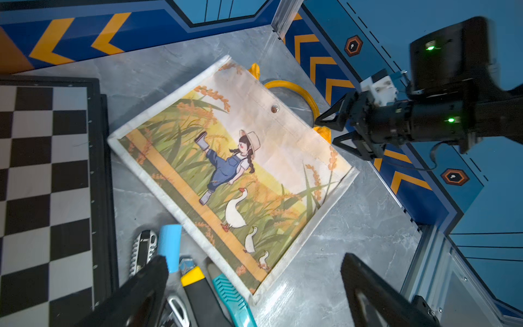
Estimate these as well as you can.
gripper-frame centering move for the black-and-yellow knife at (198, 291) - Left: 0.08 m, then down: 0.18 m.
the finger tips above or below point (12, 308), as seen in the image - Above.
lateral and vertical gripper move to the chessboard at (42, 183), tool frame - Left: 0.25 m, then down: 0.03 m.
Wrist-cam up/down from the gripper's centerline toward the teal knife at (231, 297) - Down.
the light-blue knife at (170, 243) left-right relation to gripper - Left.
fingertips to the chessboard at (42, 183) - 0.28 m.
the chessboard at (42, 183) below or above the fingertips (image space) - Above.
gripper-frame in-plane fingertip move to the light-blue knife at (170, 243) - Left: 0.12 m, then down: 0.12 m.
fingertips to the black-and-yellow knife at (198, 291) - 0.22 m.
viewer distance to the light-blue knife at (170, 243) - 0.26 m.
